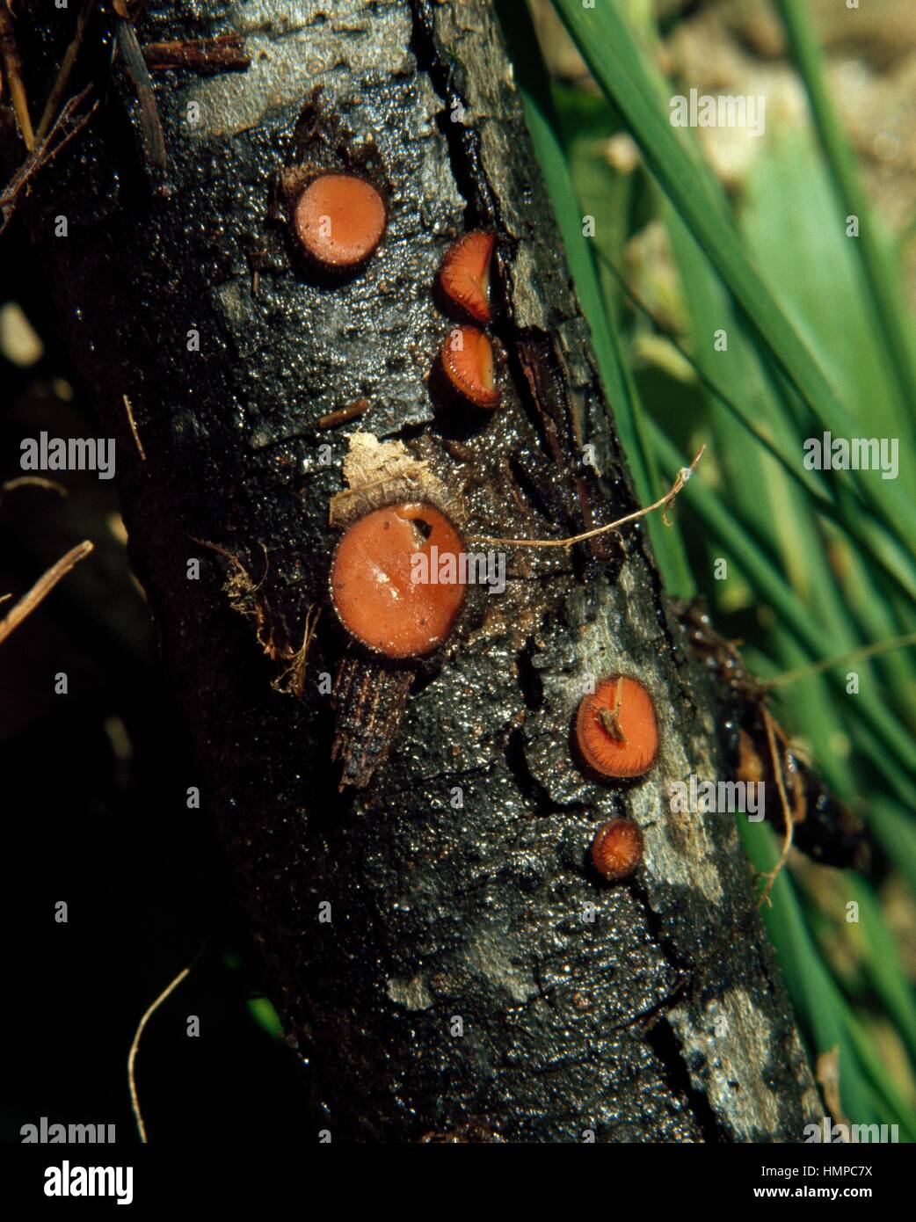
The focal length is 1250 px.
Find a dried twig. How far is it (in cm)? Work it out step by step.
Pixel: (612, 525)
Edge pixels: (473, 541), (705, 448)
Size in the image = √((705 − 473)² + (541 − 448)²) = 250 px
Real size ≈ 1.7 cm
Depth = focal length × real size ÷ size in the image = 1250 × 1.7 ÷ 250 = 8.5 cm
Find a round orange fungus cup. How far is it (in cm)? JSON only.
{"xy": [398, 579], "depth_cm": 7.6}
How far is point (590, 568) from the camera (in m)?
0.080
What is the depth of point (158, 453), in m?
0.080
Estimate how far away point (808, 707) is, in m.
0.117
